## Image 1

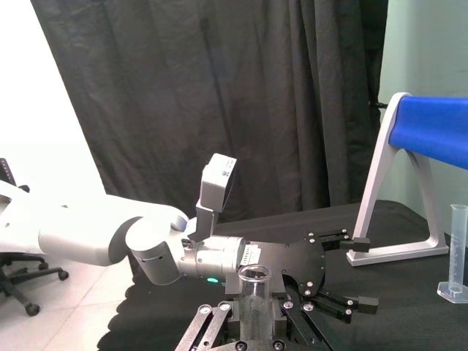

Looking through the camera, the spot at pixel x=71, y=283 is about 185 centimeters away.
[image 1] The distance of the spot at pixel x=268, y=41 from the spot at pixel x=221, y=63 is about 19 centimeters.
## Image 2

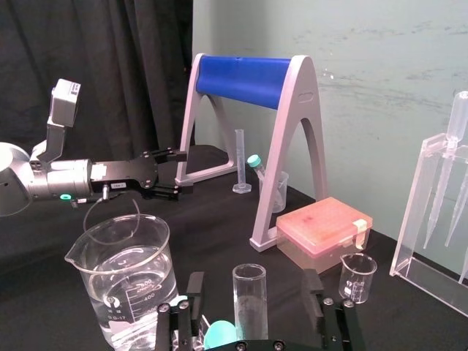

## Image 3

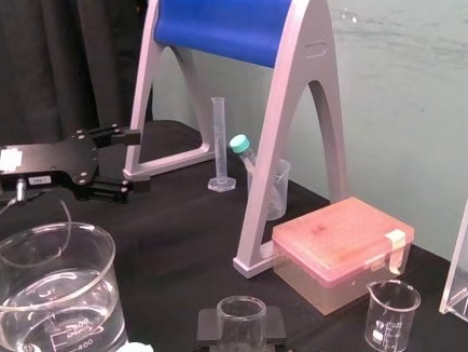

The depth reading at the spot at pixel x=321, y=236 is 42 centimeters.
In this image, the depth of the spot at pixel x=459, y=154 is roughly 69 centimeters.
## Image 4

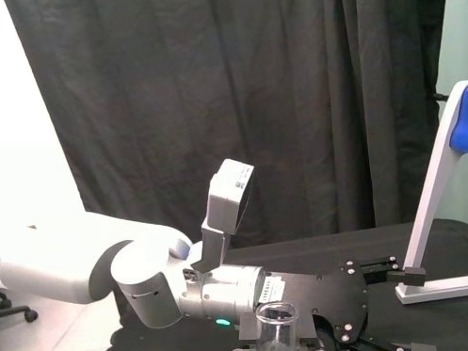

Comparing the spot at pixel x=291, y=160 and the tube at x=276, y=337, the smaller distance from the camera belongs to the tube at x=276, y=337.
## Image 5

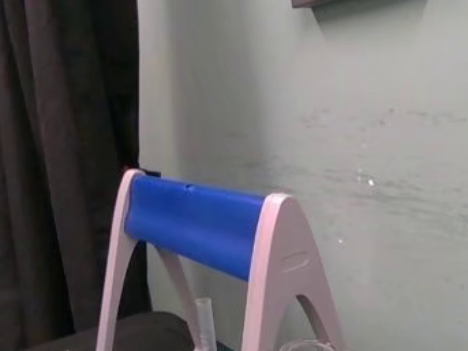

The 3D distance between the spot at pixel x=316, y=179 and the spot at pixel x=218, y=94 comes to 34 centimeters.
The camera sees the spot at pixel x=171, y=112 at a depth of 139 centimeters.
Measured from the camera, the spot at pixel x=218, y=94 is 118 centimeters away.
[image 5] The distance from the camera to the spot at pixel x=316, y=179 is 95 centimeters.
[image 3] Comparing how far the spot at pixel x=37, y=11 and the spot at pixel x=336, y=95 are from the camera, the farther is the spot at pixel x=37, y=11.
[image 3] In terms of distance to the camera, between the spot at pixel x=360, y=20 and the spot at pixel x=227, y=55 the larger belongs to the spot at pixel x=360, y=20.
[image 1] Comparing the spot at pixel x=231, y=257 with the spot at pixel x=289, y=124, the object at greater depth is the spot at pixel x=289, y=124.
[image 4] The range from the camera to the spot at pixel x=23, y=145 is 223 centimeters.
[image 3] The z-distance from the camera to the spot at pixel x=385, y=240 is 41 centimeters.
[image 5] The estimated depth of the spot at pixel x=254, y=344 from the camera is 40 centimeters.
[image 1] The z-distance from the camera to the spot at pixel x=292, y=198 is 110 centimeters.
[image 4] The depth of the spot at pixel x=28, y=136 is 221 centimeters.
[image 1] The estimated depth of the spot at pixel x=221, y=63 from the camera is 109 centimeters.
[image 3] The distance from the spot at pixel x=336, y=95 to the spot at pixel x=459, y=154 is 37 centimeters.
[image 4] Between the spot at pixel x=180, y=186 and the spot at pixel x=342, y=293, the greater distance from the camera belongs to the spot at pixel x=180, y=186.
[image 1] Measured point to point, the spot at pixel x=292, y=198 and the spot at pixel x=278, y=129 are 26 centimeters apart.
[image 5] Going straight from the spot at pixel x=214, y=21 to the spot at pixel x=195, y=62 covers 13 centimeters.
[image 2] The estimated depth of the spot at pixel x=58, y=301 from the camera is 37 centimeters.
